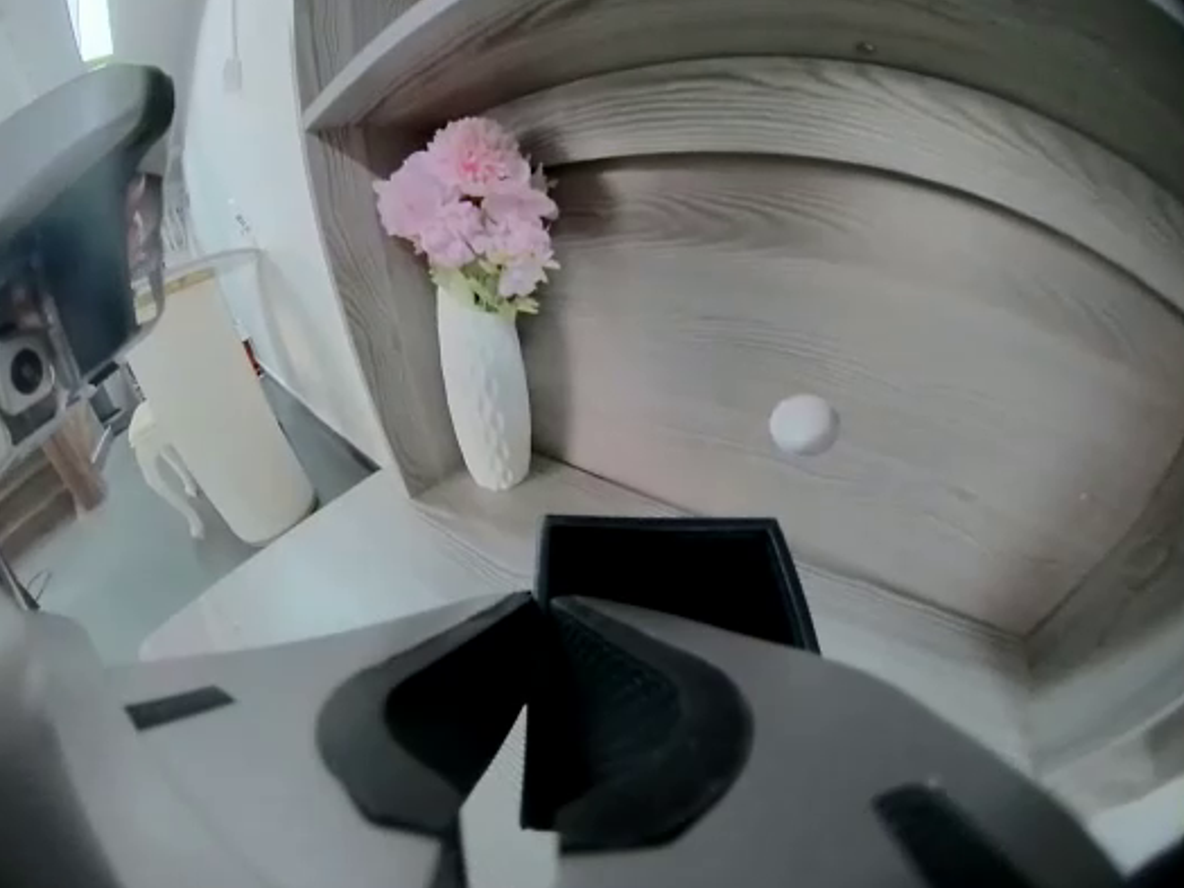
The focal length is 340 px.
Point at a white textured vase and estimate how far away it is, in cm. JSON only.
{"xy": [484, 398], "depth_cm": 28.6}
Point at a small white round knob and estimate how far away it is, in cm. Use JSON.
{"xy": [803, 423], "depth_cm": 21.2}
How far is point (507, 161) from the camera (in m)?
0.17
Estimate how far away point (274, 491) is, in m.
0.83
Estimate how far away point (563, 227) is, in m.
0.24
